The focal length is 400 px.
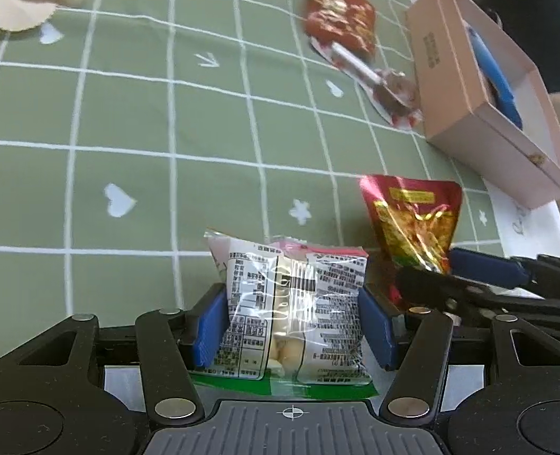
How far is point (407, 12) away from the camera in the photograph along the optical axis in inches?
15.58

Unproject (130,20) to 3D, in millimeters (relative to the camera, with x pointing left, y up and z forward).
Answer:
(93, 125, 206)

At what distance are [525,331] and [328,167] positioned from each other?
0.596 ft

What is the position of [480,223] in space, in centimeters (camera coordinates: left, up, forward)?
(-18.2, 0.1, 32.6)

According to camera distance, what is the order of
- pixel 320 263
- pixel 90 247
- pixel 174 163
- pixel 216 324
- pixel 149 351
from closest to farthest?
pixel 149 351 → pixel 216 324 → pixel 320 263 → pixel 90 247 → pixel 174 163

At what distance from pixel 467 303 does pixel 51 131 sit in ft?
0.683

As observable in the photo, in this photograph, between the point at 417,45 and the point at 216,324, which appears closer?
the point at 216,324

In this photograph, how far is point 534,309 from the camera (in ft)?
0.455

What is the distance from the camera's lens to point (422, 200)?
22.8cm

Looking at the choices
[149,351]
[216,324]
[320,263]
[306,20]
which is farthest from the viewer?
[306,20]

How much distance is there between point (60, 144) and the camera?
6.47 inches

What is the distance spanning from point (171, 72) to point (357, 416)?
0.676ft

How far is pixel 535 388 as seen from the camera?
0.059 metres

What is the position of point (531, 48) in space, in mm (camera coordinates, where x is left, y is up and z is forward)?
(-1416, 984, 1725)

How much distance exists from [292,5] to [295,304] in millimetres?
261

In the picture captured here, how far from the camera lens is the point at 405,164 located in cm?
29.1

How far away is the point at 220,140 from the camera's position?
0.212 metres

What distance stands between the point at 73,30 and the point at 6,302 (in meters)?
0.152

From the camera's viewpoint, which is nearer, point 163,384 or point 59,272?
point 163,384

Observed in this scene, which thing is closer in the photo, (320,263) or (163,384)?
(163,384)

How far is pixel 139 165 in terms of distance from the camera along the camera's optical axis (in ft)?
0.601

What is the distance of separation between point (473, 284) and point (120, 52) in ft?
0.724

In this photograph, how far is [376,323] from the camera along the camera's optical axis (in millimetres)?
114
